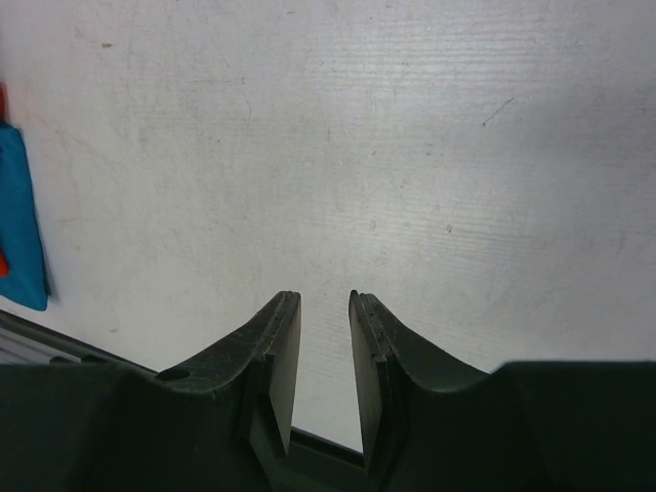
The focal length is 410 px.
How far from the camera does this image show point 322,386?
35.9 cm

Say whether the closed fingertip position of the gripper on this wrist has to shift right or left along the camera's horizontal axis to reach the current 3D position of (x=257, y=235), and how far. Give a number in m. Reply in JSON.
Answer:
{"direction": "left", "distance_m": 0.054}

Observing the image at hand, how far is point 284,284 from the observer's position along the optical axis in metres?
0.341

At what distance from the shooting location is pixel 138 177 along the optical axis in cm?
38.0

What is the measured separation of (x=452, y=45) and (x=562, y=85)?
6.3cm

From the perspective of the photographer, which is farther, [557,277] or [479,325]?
[479,325]

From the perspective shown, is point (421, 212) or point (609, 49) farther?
point (421, 212)

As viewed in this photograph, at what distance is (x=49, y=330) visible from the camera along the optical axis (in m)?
0.562

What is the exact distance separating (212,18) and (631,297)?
13.04 inches

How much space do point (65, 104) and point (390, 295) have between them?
366 mm

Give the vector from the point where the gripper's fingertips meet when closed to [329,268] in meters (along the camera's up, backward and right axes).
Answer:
(0.000, -0.166, 0.006)

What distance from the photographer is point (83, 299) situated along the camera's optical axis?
19.36 inches

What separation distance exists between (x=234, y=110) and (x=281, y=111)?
0.043m

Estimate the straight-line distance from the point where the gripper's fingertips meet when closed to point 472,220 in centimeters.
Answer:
14.8

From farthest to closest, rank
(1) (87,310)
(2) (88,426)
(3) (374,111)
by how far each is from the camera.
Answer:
1. (1) (87,310)
2. (3) (374,111)
3. (2) (88,426)

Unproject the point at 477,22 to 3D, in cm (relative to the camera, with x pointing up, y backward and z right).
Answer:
(12.3, -22.1, 8.4)

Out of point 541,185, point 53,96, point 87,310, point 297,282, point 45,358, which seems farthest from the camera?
point 45,358

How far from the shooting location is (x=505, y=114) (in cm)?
22.9

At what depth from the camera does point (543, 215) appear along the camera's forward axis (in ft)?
0.776

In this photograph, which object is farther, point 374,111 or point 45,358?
point 45,358

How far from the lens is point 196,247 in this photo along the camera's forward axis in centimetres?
37.5

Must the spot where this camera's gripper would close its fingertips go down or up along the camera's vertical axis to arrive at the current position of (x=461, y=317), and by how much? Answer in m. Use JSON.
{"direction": "down", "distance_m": 0.032}

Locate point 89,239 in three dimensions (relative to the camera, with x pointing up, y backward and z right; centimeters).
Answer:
(0.6, -44.6, -26.3)

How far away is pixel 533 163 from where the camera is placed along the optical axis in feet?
0.756

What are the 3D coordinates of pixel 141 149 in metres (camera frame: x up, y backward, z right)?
(0.087, -0.367, -0.168)

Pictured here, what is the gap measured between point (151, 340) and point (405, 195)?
0.343m

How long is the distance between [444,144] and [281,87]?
12.2 centimetres
